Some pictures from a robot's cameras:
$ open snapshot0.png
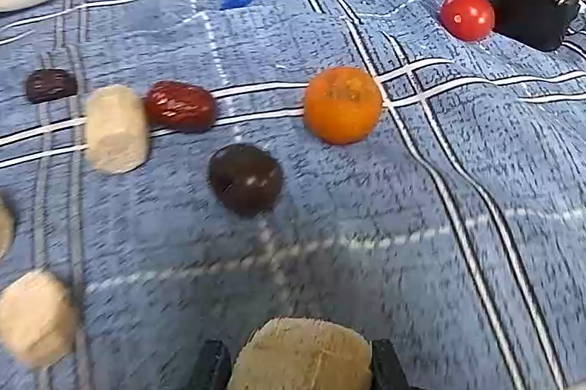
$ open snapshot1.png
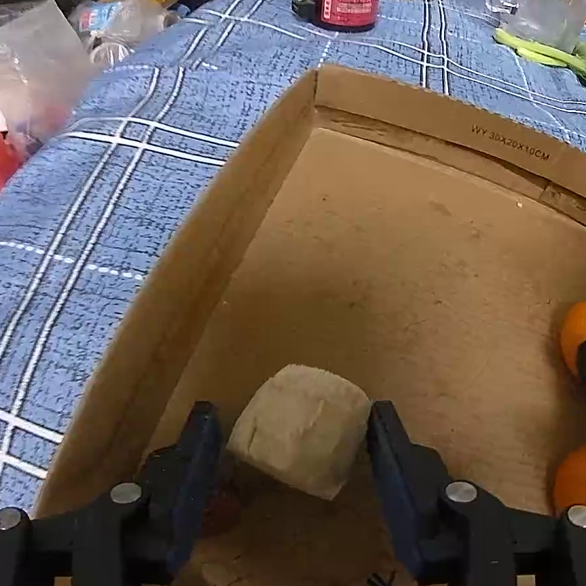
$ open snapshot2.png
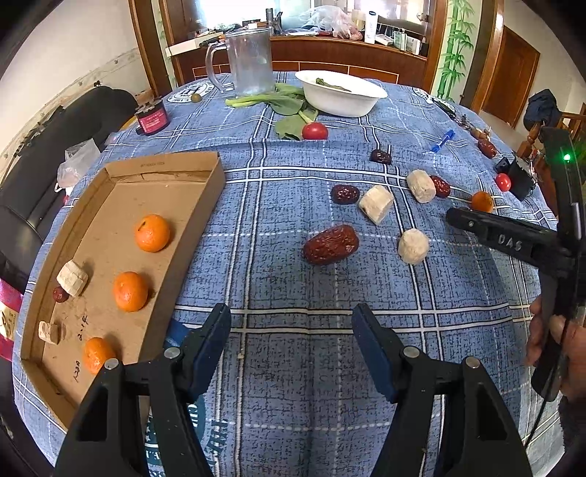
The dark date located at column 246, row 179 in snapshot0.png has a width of 2.8 centimeters.
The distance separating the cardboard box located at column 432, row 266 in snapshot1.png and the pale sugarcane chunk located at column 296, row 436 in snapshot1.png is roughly 10.0 centimeters.
